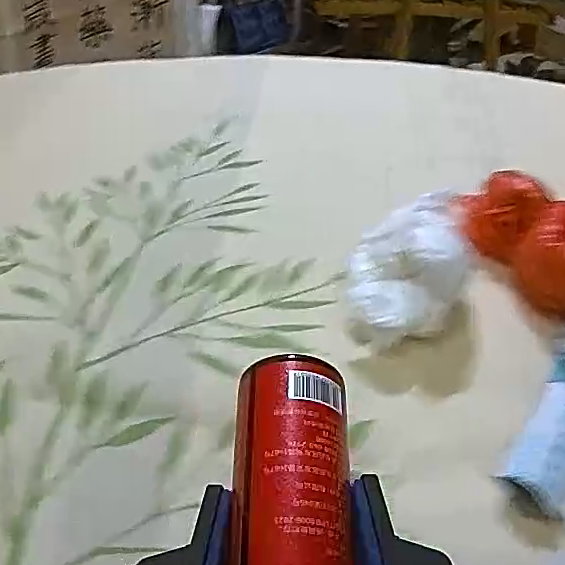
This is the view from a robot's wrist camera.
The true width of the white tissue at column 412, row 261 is 4.3 cm.
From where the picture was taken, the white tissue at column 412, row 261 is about 19.0 cm away.
